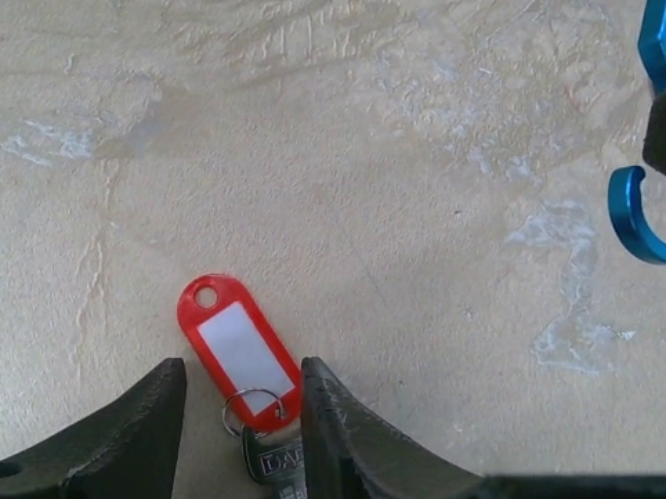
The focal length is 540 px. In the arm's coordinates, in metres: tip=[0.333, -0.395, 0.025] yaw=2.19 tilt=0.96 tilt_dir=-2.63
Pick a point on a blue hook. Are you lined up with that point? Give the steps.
Blue hook: at (662, 33)
Where the gripper would land if it went straight down: (240, 370)
Offset right in the image ~ 0.057 m
Offset up in the image ~ 0.055 m
Image right, in the arm's axes = (cos(yaw), sin(yaw)) = (cos(2.19), sin(2.19)) = (-0.580, 0.814)
Image up, in the arm's axes = (-sin(yaw), cos(yaw)) = (-0.814, -0.580)
Move = offset right * image right + offset up * image up = 0.057 * (-0.580, 0.814) + 0.055 * (-0.814, -0.580) = (-0.078, 0.014) m
Target = tip + move = (0.333, -0.395) + (-0.078, 0.014) = (0.255, -0.381) m
Distance to move = sqrt((-0.078)**2 + 0.014**2) = 0.079 m
Lined up (within 0.02 m)? 0.079 >= 0.02, so no
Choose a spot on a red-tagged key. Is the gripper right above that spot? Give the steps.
Red-tagged key: at (242, 353)
Where the gripper would land if it went straight down: (240, 370)
Offset right in the image ~ 0.001 m
Offset up in the image ~ 0.004 m
Image right, in the arm's axes = (cos(yaw), sin(yaw)) = (cos(2.19), sin(2.19)) = (-0.580, 0.814)
Image up, in the arm's axes = (-sin(yaw), cos(yaw)) = (-0.814, -0.580)
Move = offset right * image right + offset up * image up = 0.001 * (-0.580, 0.814) + 0.004 * (-0.814, -0.580) = (-0.004, -0.002) m
Target = tip + move = (0.333, -0.395) + (-0.004, -0.002) = (0.329, -0.397) m
Distance to move = sqrt((-0.004)**2 + (-0.002)**2) = 0.004 m
Lined up (within 0.02 m)? 0.004 < 0.02, so yes
